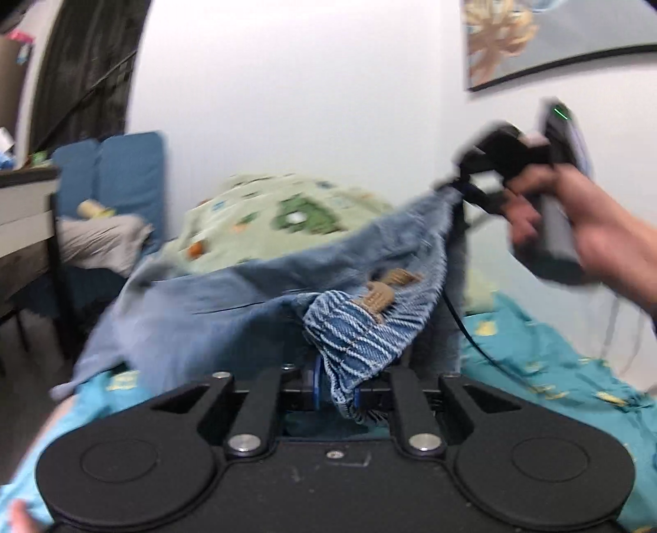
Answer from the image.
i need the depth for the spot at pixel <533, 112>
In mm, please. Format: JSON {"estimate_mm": 658}
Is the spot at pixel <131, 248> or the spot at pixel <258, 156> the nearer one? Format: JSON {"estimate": "spot at pixel <131, 248>"}
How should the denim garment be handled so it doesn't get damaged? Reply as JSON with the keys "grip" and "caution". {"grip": "Pinch a thick fold of the fabric firmly", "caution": "Move slowly and avoid pulling on the frayed threads"}
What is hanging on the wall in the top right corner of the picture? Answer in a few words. A framed picture
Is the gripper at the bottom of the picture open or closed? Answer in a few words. Mostly closed, with a narrow gap
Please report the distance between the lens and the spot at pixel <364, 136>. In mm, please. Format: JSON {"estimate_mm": 1230}
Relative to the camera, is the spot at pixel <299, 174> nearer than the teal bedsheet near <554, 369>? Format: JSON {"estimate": false}
